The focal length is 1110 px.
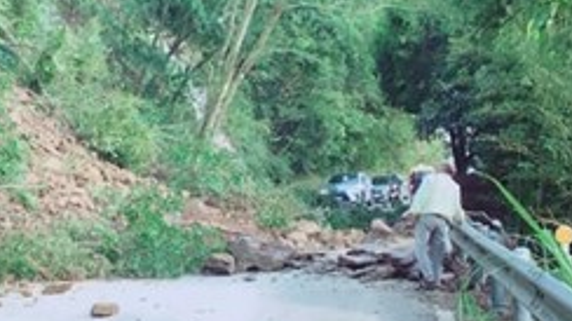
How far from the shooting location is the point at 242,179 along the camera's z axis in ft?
91.3

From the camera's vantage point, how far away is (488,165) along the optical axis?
28.2 metres

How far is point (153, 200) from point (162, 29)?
15.7 m

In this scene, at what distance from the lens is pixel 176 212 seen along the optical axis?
65.7 feet

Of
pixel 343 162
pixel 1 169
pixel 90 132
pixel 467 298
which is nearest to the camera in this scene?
pixel 467 298

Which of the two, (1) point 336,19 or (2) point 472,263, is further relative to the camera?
(1) point 336,19

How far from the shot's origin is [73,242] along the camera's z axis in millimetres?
16279

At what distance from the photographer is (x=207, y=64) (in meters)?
34.8

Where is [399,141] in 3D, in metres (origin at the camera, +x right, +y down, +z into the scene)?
(4.83, -0.77, 49.40)

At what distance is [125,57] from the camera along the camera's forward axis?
3275 centimetres

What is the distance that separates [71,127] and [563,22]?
46.7 feet

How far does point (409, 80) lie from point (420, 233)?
22612 millimetres

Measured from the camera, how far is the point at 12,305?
475 inches

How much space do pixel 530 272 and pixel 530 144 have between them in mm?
13689

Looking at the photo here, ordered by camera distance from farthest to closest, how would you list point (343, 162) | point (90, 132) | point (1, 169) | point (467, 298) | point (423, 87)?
point (343, 162), point (423, 87), point (90, 132), point (1, 169), point (467, 298)

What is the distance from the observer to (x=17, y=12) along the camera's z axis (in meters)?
22.7

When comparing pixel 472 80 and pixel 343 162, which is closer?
pixel 472 80

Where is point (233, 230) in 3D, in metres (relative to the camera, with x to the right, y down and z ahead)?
(-1.03, 1.37, 21.78)

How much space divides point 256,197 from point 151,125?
3118 millimetres

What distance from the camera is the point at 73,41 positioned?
25.8 m

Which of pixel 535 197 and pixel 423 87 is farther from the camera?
pixel 423 87

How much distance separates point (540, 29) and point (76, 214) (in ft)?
31.7

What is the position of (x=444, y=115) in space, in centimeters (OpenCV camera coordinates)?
(444, -124, 3281)
